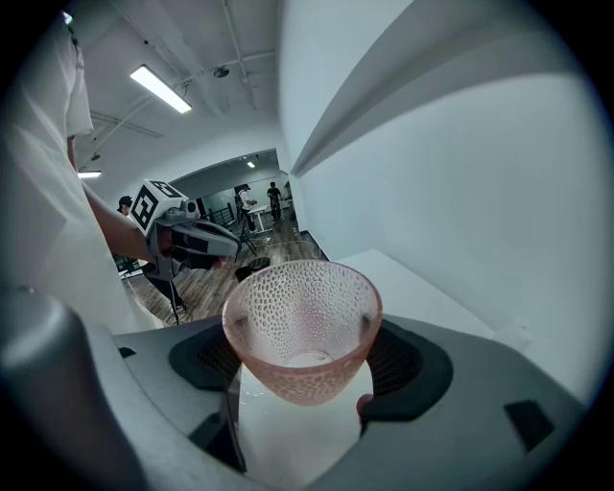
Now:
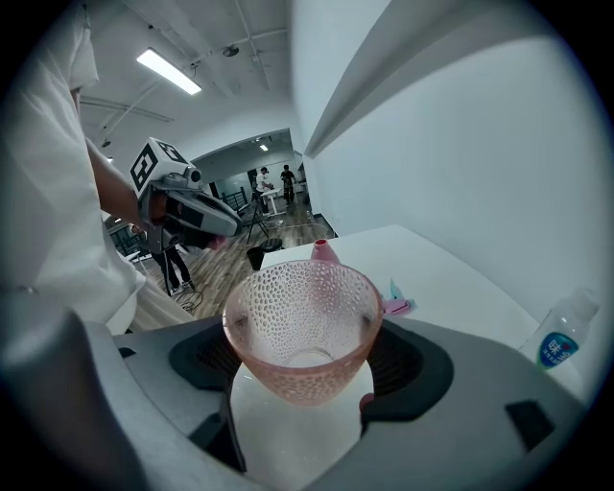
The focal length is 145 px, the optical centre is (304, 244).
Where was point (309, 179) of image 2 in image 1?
[295, 197]
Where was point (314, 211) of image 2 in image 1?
[300, 228]
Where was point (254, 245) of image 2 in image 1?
[242, 264]
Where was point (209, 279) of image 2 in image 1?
[198, 299]
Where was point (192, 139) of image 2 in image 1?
[181, 156]
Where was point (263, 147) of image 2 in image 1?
[250, 164]
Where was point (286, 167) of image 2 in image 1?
[272, 184]
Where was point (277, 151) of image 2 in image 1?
[264, 168]
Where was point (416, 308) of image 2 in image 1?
hidden
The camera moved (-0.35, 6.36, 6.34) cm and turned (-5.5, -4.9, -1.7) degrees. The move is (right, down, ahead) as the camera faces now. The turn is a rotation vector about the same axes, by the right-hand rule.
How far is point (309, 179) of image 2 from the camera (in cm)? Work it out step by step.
Same point in image 1: (295, 197)
Lens distortion: small
With the camera's turn undone = (295, 197) rotated by (5.5, 4.9, 1.7) degrees = (309, 181)
Disparity in y = 181 - 179 = 2 px, too small to triangulate
Depth ≈ 338.6 cm
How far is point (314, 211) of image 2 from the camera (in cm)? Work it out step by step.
Same point in image 1: (300, 228)
Lens distortion: small
With the camera's turn undone = (300, 228) rotated by (5.5, 4.9, 1.7) degrees = (313, 214)
Disparity in y = 214 - 211 = 3 px, too small to triangulate
Depth ≈ 373.7 cm
